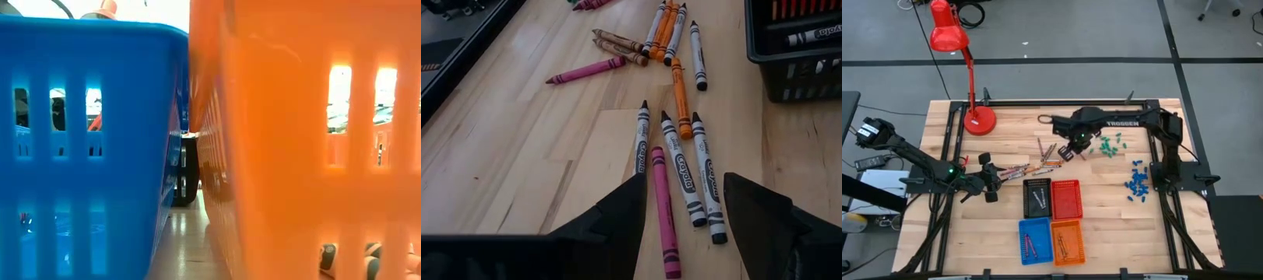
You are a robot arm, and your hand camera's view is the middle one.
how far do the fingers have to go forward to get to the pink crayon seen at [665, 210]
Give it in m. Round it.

Close to 0.03 meters.

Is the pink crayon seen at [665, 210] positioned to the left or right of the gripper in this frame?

I'm going with left.

